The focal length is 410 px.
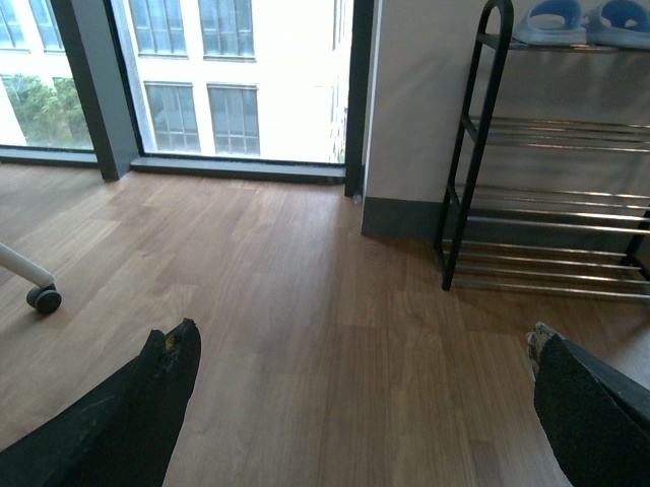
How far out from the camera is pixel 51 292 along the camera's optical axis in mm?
879

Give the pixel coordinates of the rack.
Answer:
(548, 133)

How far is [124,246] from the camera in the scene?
3.591 ft

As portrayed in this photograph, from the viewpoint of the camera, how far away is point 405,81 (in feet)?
3.11

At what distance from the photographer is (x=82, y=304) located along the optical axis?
2.919 feet

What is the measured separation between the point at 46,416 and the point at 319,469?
453mm

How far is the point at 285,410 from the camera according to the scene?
2.200ft

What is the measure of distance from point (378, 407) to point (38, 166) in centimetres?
165.7

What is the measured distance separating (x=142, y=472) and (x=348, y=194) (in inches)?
53.99

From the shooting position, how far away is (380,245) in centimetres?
108.8

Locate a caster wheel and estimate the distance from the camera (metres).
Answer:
(44, 296), 0.863 metres

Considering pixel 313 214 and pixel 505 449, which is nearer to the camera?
pixel 505 449

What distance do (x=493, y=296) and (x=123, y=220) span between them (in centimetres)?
105.3

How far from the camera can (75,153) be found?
1.65 m

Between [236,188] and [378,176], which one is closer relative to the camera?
[378,176]

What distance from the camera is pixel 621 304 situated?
0.89m

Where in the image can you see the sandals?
[558, 18]

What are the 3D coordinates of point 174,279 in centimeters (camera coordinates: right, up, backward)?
(-35.8, -7.2, -96.6)

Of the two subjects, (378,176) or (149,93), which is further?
(149,93)

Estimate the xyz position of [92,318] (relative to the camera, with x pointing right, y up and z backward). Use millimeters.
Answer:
(-489, -146, -851)
